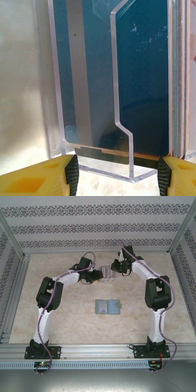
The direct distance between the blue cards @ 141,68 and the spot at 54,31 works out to 0.05 metres.
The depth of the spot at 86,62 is 0.09 metres.
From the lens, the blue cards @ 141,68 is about 0.08 metres away.
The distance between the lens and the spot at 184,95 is 0.09 metres.
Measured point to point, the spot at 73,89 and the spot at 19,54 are 0.03 metres apart.
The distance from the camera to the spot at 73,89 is 0.10 metres.
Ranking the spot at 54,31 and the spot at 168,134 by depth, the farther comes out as the spot at 54,31.
